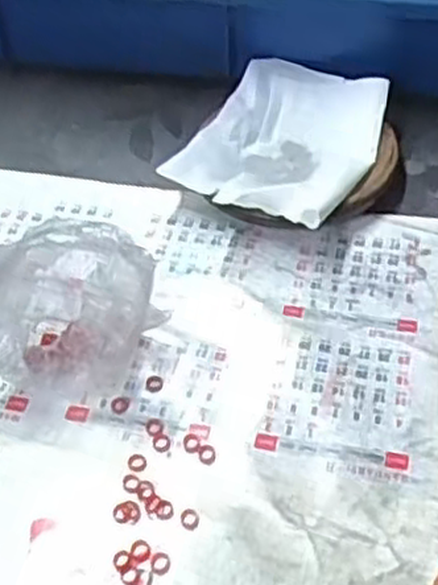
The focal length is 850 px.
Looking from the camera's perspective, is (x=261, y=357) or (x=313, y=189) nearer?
(x=261, y=357)

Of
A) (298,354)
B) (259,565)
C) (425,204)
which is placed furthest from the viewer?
(425,204)

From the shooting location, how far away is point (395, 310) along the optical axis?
0.401 meters

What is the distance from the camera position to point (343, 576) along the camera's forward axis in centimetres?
31.9

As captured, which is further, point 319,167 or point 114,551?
point 319,167

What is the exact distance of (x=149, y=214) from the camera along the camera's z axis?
457 mm

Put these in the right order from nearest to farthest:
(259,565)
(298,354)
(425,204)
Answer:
(259,565)
(298,354)
(425,204)

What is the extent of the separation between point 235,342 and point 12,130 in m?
0.217

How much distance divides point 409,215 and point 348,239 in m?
0.036

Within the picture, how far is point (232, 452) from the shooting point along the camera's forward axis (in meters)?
0.356

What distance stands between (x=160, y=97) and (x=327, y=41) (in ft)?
0.374

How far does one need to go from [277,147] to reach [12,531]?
249 millimetres

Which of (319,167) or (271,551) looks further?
(319,167)

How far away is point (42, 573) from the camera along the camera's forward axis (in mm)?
328

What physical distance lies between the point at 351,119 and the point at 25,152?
7.53 inches

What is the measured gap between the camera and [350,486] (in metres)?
0.342

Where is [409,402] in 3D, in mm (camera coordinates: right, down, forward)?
(81, 46, 367)

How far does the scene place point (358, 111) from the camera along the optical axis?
48.2 centimetres

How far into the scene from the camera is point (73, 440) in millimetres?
367

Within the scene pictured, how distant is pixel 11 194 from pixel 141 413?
0.166m

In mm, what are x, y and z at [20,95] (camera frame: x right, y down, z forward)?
(-127, -126, 542)

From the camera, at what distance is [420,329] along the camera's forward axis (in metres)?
0.393

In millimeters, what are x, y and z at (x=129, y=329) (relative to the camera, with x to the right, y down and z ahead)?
(-37, 15, 364)
